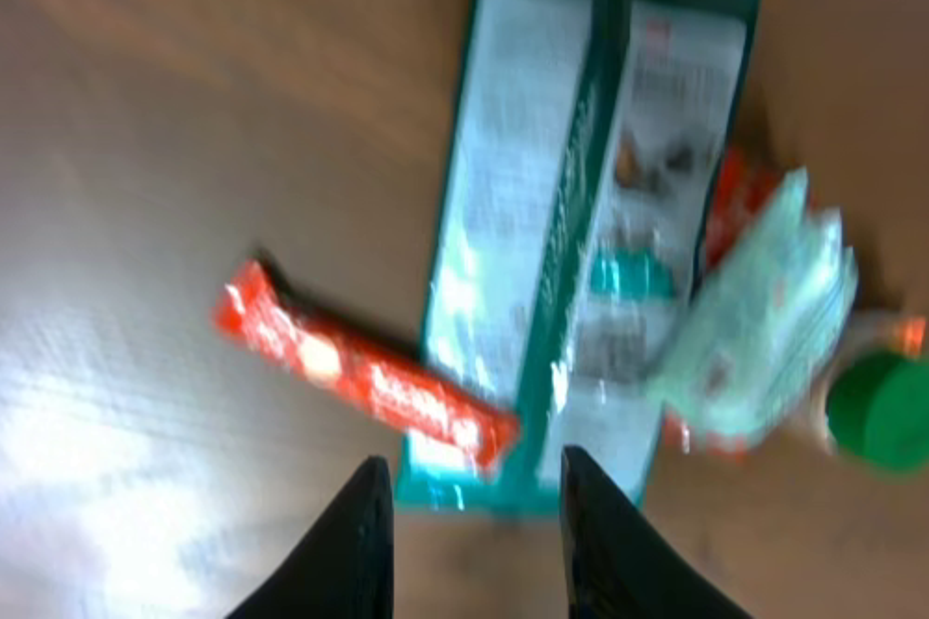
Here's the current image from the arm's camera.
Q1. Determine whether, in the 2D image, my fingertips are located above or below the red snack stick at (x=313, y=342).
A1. Below

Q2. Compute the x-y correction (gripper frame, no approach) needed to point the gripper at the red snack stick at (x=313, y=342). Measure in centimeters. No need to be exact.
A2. Left: 7 cm, down: 7 cm

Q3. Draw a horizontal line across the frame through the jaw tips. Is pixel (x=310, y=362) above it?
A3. Yes

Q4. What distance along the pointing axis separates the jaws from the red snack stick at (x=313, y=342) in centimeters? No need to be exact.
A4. 17 cm

